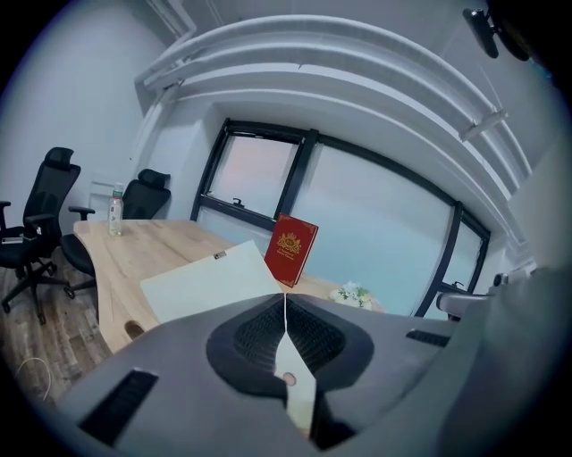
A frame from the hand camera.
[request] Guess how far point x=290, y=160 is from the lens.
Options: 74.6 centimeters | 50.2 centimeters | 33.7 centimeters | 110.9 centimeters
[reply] 110.9 centimeters
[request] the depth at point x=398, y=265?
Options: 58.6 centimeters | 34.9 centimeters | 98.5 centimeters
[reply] 98.5 centimeters
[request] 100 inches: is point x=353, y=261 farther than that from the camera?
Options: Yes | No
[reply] No
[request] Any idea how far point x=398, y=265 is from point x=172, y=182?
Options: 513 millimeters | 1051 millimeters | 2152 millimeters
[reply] 2152 millimeters
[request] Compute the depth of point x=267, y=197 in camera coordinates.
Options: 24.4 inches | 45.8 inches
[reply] 45.8 inches
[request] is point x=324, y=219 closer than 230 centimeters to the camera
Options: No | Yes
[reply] Yes
